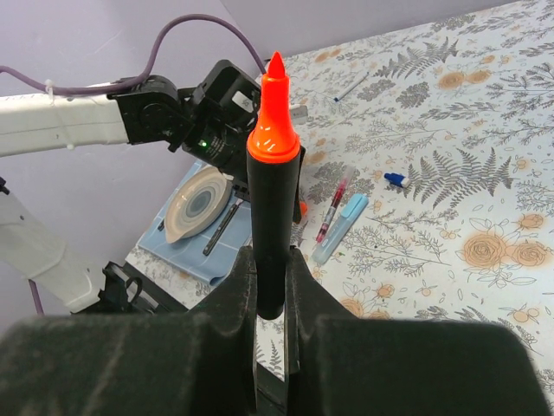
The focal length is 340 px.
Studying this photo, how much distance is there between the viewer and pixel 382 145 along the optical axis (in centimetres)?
55.3

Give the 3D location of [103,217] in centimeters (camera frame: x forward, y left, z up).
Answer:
(82.3, 42.4, -1.3)

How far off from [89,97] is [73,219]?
1.703ft

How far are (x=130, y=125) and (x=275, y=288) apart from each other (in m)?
0.319

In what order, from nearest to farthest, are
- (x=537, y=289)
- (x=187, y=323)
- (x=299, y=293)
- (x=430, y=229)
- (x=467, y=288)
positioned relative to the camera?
(x=187, y=323)
(x=299, y=293)
(x=537, y=289)
(x=467, y=288)
(x=430, y=229)

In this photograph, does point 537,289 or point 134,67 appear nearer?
point 537,289

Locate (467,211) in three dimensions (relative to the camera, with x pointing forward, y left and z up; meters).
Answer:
(0.407, -0.230, 0.001)

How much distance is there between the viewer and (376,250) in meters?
0.448

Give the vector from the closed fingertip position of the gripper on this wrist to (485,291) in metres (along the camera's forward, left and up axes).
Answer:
(0.198, -0.216, -0.063)

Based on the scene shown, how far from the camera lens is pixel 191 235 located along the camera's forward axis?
0.697m

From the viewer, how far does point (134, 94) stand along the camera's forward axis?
35.7 cm

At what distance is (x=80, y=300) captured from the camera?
0.504 meters

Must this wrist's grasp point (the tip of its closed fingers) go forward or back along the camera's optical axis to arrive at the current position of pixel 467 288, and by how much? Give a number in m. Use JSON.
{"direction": "forward", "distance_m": 0.210}

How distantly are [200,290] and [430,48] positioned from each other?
610mm

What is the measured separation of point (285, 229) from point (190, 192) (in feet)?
2.378

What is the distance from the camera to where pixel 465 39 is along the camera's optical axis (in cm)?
58.4

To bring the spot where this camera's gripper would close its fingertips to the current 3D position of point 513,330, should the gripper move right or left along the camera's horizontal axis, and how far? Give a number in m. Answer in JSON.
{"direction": "right", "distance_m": 0.224}

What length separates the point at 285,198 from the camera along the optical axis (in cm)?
10.6

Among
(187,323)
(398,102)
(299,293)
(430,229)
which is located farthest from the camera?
(398,102)

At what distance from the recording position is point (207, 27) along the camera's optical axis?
3.028 feet

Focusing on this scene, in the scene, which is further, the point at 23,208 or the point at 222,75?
the point at 23,208

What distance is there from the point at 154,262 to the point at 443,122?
0.623 metres

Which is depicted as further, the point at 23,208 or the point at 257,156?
the point at 23,208

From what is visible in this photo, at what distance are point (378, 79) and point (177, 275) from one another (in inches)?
21.66

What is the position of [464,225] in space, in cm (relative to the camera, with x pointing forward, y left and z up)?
(39.9, -22.1, -1.6)

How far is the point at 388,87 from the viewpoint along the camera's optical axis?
63.0 centimetres

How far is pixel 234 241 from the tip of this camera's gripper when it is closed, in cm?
48.5
